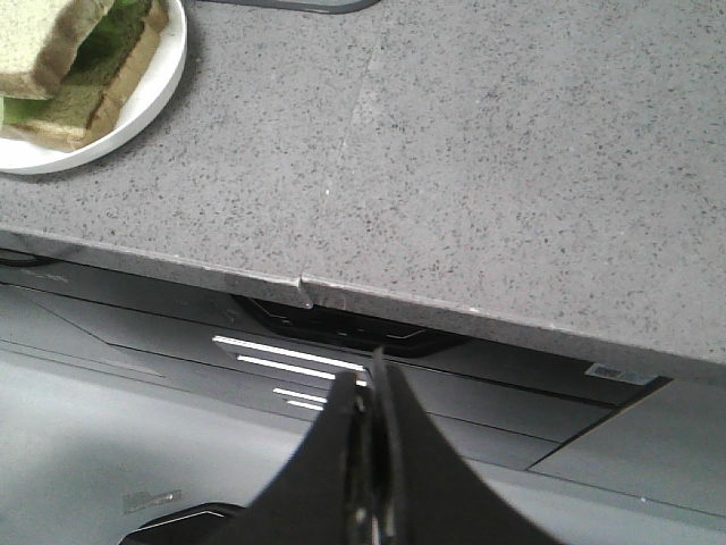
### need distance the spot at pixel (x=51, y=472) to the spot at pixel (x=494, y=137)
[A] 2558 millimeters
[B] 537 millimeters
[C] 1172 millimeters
[C] 1172 millimeters

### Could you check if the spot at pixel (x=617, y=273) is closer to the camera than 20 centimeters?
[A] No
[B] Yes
[A] No

